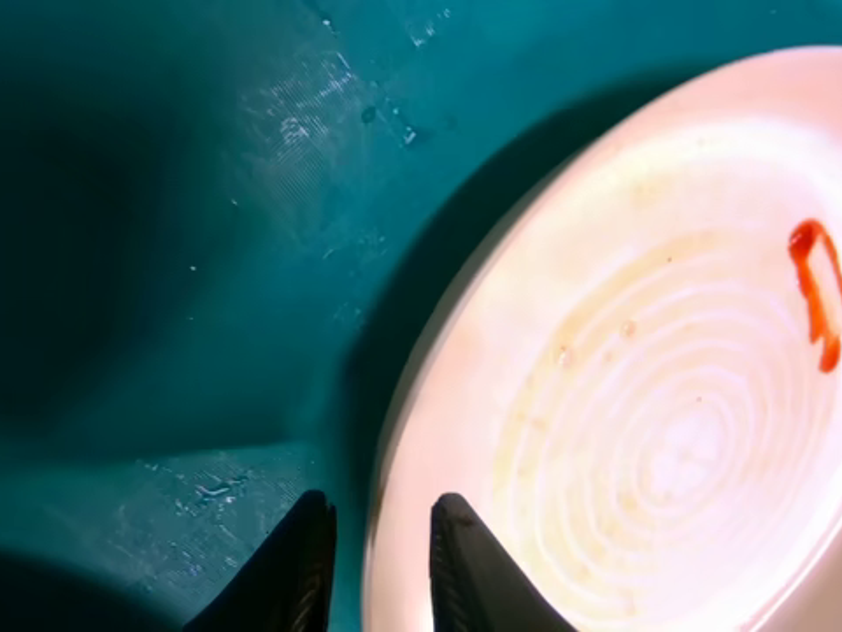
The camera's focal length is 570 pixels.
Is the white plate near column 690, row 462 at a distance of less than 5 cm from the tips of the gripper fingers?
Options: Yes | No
No
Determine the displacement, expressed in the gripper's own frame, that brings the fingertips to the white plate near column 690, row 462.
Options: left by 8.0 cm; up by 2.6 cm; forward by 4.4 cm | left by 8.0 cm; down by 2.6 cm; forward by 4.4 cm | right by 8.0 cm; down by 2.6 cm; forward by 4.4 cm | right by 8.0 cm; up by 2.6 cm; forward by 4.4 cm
right by 8.0 cm; down by 2.6 cm; forward by 4.4 cm
